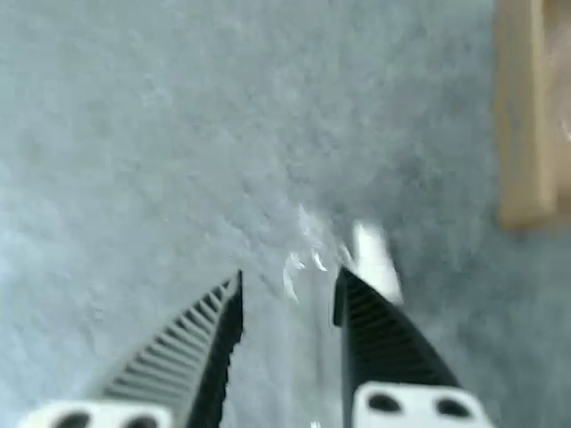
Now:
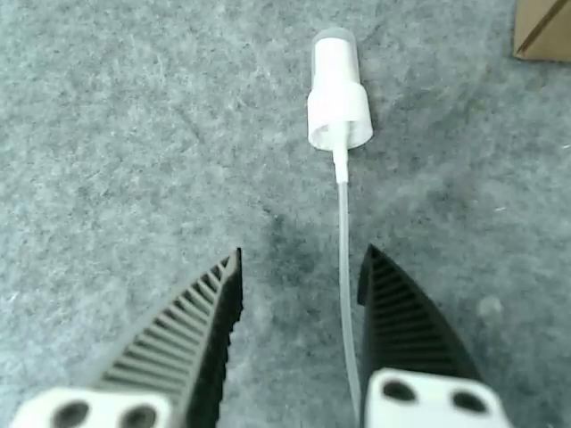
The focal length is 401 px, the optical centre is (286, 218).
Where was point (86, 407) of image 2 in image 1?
on the gripper
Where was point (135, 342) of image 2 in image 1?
on the gripper
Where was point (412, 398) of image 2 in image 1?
on the gripper
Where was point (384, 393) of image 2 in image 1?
on the gripper
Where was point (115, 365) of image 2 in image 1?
on the gripper
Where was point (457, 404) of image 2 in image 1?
on the gripper
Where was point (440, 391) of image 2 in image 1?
on the gripper
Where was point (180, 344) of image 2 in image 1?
on the gripper
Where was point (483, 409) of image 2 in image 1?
on the gripper
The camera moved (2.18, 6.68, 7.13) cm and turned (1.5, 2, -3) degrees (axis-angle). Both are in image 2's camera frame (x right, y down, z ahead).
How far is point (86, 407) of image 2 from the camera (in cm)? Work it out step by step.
Match in image 1: it moves with the camera, so can't triangulate
Depth by eye ≈ 7.3 cm
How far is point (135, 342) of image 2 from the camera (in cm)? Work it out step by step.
Match in image 1: it moves with the camera, so can't triangulate
Depth by eye ≈ 9.3 cm
